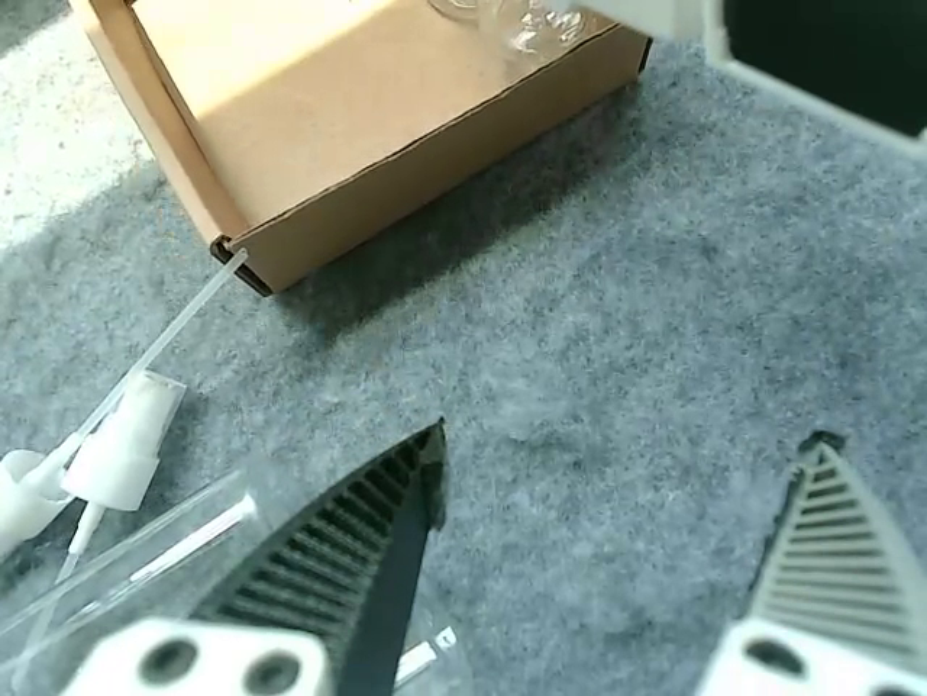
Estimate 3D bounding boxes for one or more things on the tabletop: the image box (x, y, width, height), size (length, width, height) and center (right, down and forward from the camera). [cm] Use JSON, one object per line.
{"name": "white spray nozzle", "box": [62, 371, 123, 141], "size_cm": [4.0, 1.9, 2.1], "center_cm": [-10.0, 2.8, 20.1]}

